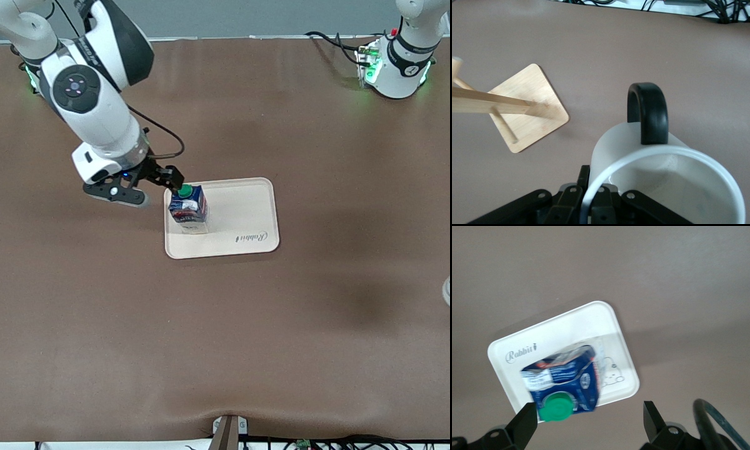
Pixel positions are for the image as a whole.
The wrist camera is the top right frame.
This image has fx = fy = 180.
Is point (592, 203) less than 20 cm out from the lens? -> Yes
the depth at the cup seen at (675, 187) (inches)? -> 6.5
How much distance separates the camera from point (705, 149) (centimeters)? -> 41.0
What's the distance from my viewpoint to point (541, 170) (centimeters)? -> 42.8
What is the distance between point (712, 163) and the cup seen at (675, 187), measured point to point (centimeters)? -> 7.4
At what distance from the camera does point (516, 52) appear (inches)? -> 17.2
